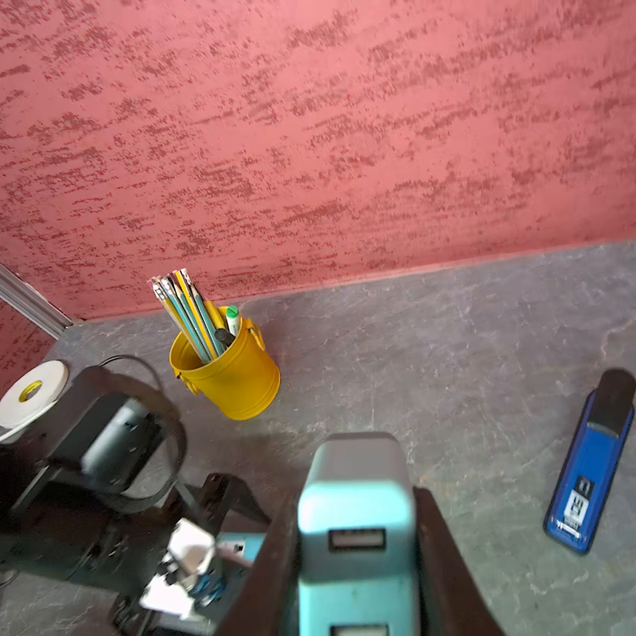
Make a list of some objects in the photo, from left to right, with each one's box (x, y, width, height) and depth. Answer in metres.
- yellow bucket: [170, 319, 111, 101], 0.446 m
- blue stapler: [297, 432, 123, 204], 0.074 m

